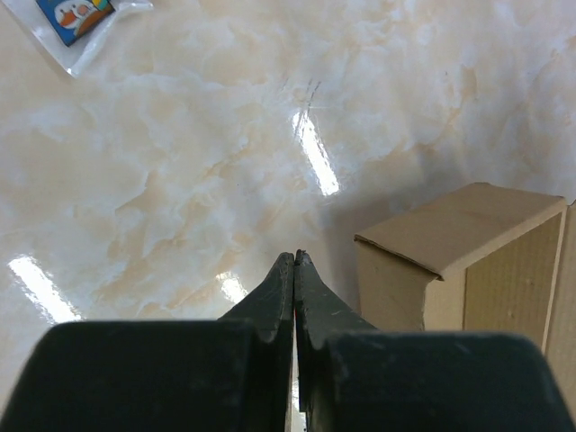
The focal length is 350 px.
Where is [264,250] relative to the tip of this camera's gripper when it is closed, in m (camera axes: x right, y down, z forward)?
(-0.018, 0.001, 0.058)

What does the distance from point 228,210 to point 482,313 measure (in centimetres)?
18.1

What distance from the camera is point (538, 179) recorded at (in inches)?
10.42

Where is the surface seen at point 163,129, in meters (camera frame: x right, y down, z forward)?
(-0.067, -0.045, 0.180)

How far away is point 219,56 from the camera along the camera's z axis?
183 mm

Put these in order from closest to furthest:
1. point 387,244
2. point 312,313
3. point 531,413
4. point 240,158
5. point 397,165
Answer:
point 531,413, point 312,313, point 387,244, point 240,158, point 397,165

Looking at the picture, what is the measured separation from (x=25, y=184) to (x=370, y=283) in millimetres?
176

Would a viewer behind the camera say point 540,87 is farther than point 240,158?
Yes

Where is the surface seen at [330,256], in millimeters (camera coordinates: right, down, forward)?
(24, 25, 221)

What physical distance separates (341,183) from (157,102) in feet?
0.368

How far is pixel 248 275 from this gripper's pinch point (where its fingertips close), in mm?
65

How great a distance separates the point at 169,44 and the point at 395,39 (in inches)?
5.16

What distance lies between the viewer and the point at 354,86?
20.8 cm

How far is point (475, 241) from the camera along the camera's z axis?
148mm

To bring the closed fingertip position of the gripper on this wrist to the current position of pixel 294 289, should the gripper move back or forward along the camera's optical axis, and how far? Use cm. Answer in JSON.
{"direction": "back", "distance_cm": 4.7}

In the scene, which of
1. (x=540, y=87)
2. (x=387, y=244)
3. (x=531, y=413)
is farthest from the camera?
(x=540, y=87)

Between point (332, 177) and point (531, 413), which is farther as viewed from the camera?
point (332, 177)

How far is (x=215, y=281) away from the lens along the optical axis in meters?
0.201

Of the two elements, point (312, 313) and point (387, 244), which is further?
point (387, 244)

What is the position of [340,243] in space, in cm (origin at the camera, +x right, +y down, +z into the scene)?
(3.0, 1.7, 22.2)

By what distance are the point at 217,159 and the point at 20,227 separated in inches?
3.95

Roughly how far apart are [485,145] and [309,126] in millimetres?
132

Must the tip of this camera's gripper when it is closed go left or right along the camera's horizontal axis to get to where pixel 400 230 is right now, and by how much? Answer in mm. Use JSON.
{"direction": "right", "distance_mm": 52}

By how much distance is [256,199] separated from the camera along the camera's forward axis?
0.659 ft

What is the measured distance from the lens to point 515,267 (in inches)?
8.00

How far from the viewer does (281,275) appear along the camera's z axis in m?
0.114

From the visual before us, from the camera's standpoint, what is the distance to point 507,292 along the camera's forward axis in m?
0.214
